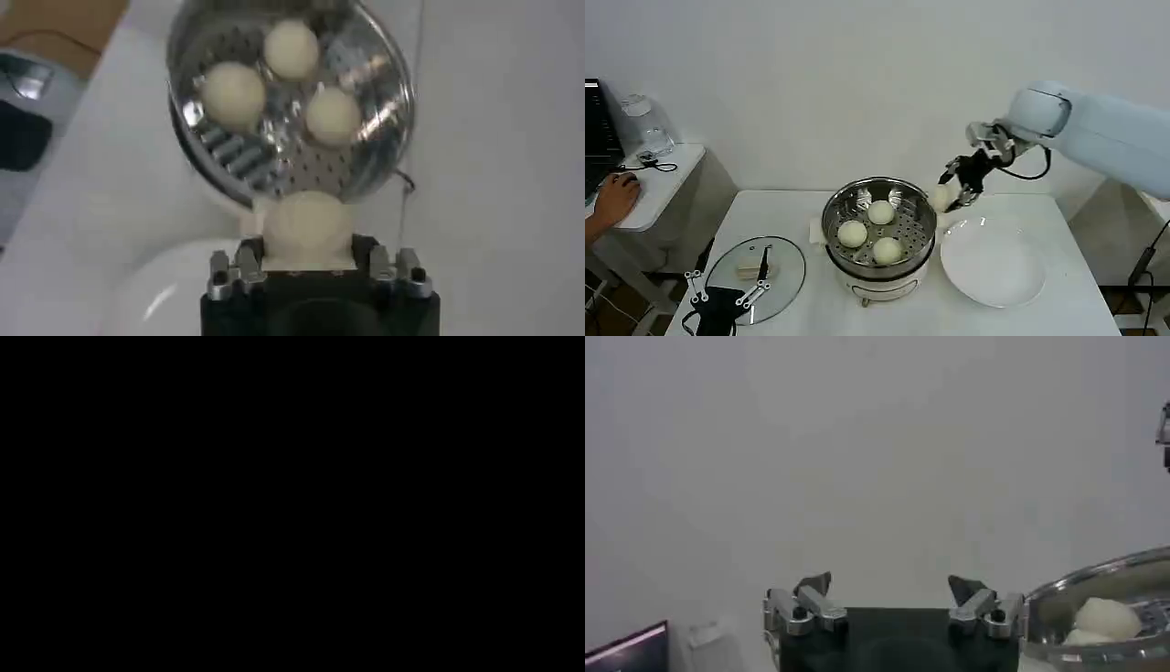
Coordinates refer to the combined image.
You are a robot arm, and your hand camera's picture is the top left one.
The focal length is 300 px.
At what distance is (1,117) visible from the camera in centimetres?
75.3

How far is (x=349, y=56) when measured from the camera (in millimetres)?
434

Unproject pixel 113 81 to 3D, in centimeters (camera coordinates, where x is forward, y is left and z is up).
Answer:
(48.2, 29.6, 14.9)

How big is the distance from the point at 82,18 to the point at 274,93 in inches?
50.52

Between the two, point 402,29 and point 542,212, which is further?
point 402,29

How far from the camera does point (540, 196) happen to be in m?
0.359

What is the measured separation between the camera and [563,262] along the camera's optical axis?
317mm

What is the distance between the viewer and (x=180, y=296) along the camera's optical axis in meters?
0.426

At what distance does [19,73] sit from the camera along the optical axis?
2.999ft

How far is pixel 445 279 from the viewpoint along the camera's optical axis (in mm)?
465

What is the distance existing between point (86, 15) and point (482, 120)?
4.890ft

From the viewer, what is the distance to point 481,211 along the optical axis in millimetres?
435

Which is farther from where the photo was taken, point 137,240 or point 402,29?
point 402,29

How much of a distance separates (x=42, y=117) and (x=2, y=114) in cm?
9.4

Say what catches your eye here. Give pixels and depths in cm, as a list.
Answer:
- baozi (306, 225): 19.2 cm

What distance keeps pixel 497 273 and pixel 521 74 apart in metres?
0.279

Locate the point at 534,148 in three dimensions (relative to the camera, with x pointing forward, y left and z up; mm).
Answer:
(379, -309, 31)

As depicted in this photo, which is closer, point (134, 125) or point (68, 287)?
point (68, 287)
